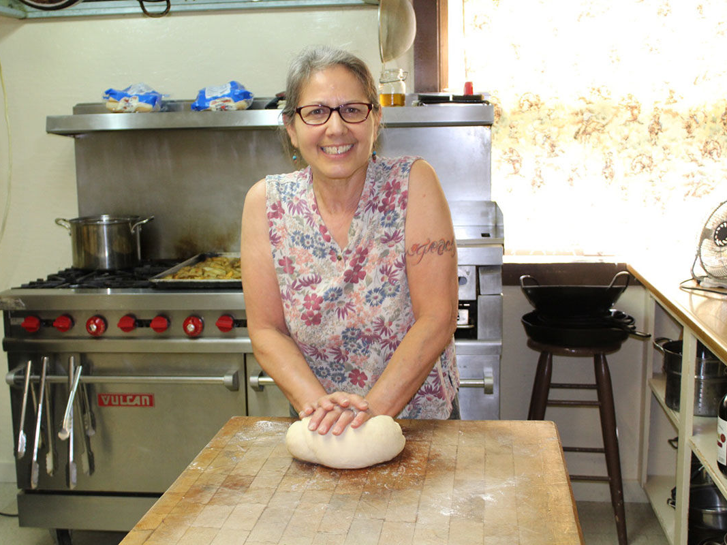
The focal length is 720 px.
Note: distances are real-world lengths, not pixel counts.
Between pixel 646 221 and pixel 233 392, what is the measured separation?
5.56ft

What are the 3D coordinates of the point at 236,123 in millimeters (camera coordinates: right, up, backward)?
(-434, 510, -2478)

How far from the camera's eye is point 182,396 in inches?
90.5

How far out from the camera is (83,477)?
7.73 ft

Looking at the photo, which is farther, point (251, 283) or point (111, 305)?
point (111, 305)

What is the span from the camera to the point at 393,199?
1.49 meters

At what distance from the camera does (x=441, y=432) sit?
1339 millimetres

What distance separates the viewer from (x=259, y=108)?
108 inches

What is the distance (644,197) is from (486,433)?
5.91ft

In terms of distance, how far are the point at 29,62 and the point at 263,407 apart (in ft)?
5.55

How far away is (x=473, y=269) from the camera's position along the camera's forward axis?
2.31 meters

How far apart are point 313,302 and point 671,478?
6.03ft

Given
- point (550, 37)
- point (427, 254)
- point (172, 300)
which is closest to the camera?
point (427, 254)

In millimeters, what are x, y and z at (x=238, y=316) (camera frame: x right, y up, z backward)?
(-394, -138, -2272)

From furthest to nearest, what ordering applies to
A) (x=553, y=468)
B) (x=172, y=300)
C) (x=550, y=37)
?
(x=550, y=37) → (x=172, y=300) → (x=553, y=468)

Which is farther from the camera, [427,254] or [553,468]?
[427,254]

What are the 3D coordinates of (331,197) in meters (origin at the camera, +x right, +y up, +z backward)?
(-0.07, 0.16, -1.52)

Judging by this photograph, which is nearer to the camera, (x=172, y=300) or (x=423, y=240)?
(x=423, y=240)

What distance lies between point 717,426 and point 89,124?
2218 millimetres

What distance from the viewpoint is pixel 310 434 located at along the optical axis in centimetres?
121

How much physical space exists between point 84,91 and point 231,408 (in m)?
1.44

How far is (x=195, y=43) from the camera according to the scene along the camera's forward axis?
9.22 ft

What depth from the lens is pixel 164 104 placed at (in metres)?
2.76
